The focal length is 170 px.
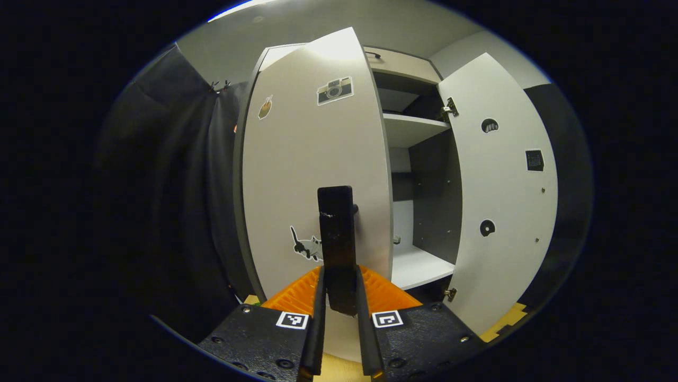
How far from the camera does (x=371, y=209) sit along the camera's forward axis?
0.447 feet

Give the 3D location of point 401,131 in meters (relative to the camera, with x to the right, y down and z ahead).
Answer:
(0.177, -0.199, 0.428)

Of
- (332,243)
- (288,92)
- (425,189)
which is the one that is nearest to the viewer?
(332,243)

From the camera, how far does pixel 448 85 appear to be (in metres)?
0.288

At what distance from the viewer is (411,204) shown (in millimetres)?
615

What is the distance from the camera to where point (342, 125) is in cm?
14.7

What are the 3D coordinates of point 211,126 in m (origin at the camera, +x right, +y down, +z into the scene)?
(-0.673, -0.405, 0.636)

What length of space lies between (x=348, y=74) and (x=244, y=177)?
0.235 m

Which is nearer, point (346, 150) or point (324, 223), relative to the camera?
point (324, 223)

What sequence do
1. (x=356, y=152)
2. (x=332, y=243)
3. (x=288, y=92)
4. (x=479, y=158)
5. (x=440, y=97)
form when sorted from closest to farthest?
(x=332, y=243) < (x=356, y=152) < (x=288, y=92) < (x=479, y=158) < (x=440, y=97)

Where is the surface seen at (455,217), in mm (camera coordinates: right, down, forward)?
(318, 74, 379)

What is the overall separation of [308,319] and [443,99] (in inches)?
21.39

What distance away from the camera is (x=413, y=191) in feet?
1.986

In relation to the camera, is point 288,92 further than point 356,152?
Yes

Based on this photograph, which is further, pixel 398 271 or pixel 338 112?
pixel 398 271

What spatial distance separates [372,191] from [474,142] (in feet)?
1.099

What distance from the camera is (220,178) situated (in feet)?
2.138

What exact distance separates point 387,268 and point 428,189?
0.464 m

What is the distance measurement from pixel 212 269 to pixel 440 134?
3.582 ft

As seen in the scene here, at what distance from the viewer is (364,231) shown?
0.456ft

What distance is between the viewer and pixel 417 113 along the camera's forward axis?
0.487m

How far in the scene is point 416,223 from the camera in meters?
0.600

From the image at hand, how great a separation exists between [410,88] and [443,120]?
0.156 m
